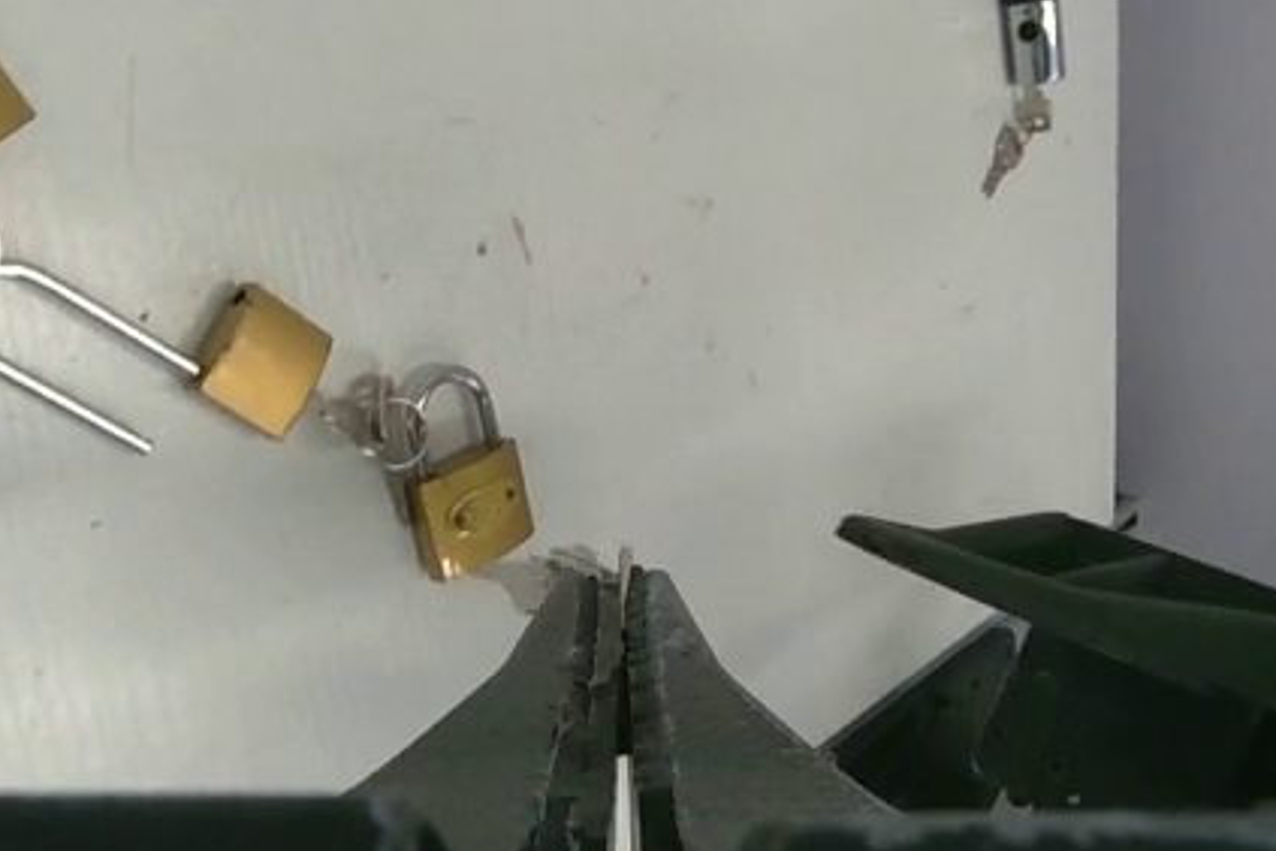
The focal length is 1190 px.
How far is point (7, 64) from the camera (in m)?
0.244
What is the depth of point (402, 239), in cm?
32.3
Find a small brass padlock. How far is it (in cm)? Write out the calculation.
Position in the image: (472, 511)
Edge pixels: (433, 366), (482, 565)
Size in the image = √((482 − 433)² + (565 − 366)²) = 205 px
True size ≈ 5.9 cm
Depth = focal length × true size / size in the image = 1190 × 5.9 / 205 = 34.2 cm
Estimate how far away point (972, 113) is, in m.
0.559
